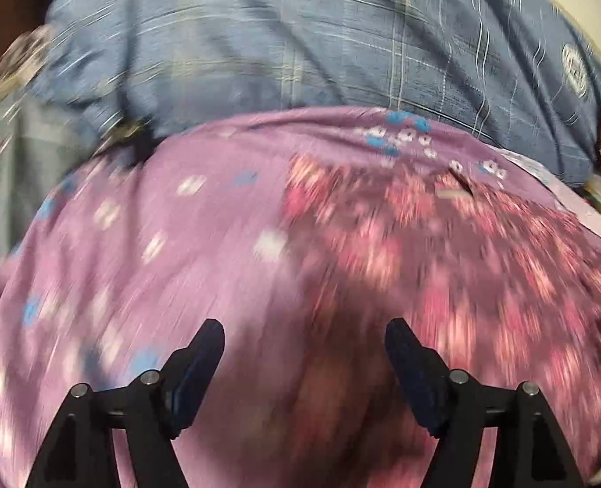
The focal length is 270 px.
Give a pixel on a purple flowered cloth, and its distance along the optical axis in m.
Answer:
[143, 236], 0.189 m

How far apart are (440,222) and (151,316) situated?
24.8 cm

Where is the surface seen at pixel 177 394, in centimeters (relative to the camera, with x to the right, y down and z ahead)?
(-3.7, 4.5, 6.5)

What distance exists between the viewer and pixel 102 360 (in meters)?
0.118

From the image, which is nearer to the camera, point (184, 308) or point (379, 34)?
point (184, 308)

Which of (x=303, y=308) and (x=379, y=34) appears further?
(x=379, y=34)

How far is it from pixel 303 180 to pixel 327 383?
7.12 inches

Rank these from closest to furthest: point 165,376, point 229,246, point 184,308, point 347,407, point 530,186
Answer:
point 165,376 → point 347,407 → point 184,308 → point 229,246 → point 530,186

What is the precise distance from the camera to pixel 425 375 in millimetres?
73

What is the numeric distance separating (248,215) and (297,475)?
0.182 m

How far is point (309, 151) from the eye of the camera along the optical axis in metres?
0.289

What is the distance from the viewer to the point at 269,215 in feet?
0.687

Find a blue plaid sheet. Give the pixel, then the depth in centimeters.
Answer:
[318, 44], 27.8 centimeters

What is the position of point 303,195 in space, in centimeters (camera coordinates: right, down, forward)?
(0.3, -4.2, 23.1)

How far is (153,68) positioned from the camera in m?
0.265

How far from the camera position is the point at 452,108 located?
1.059 feet

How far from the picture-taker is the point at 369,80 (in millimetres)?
305

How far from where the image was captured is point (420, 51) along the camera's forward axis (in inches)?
11.16

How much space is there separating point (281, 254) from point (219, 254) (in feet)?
0.143
